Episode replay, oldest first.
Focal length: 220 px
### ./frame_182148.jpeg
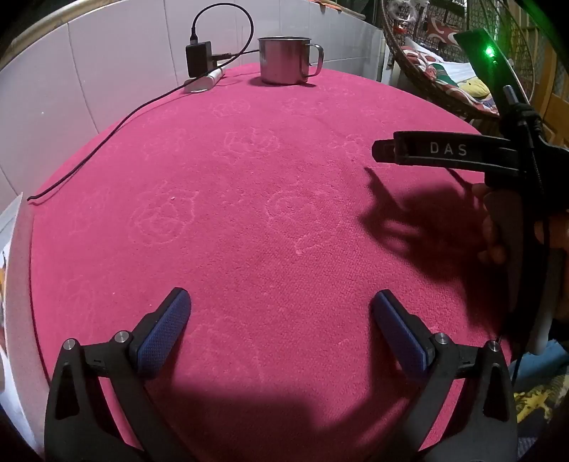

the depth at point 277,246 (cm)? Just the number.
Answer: 13.3
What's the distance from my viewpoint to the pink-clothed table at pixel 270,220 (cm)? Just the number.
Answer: 14.4
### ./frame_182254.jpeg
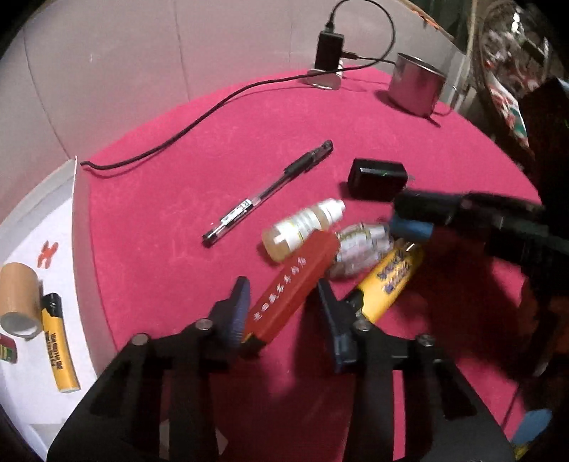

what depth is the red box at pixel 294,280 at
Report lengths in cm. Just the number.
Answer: 11.2
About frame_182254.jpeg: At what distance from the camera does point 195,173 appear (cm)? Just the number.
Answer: 17.7
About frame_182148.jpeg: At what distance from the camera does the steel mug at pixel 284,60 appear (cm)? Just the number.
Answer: 27.5
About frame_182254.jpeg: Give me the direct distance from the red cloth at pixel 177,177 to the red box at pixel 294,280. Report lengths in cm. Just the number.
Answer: 13.8
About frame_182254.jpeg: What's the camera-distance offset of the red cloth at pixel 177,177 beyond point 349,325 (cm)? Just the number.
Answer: 9.4
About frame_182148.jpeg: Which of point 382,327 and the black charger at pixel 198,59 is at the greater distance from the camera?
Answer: black charger at pixel 198,59
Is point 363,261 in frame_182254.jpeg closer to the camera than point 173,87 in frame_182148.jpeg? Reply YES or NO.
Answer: YES
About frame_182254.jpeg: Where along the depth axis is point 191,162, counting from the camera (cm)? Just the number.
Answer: 18.5
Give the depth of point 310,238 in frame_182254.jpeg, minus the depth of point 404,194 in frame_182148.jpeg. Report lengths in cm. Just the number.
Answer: -3.2
